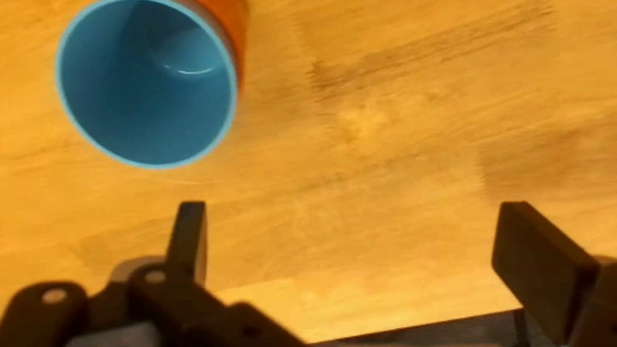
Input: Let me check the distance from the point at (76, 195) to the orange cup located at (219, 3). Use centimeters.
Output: 20.3 cm
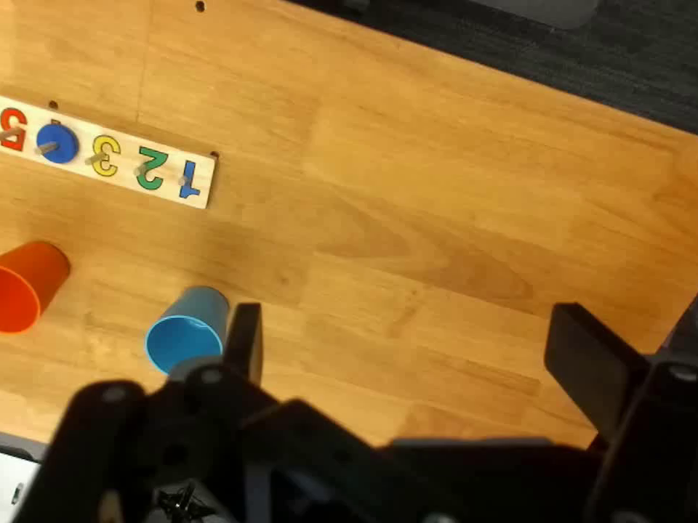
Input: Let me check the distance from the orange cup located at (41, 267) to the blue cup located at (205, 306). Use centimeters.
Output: 16.4 cm
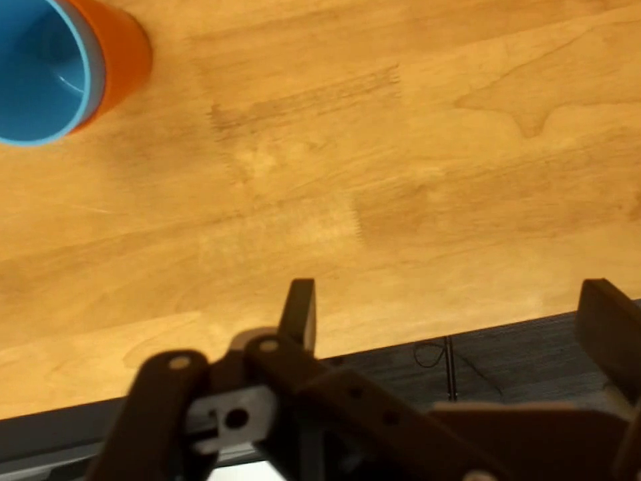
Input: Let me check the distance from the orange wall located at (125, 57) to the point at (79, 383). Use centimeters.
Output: 29.6 cm
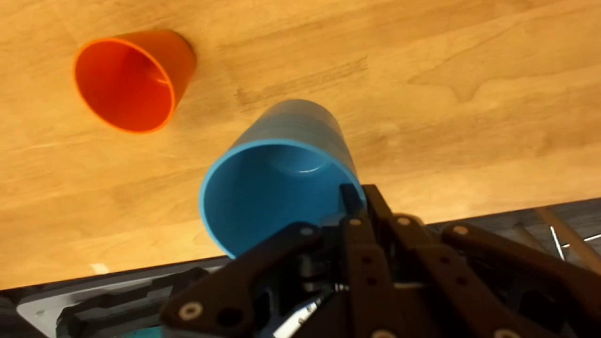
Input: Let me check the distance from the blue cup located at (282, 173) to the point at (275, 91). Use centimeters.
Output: 13.8 cm
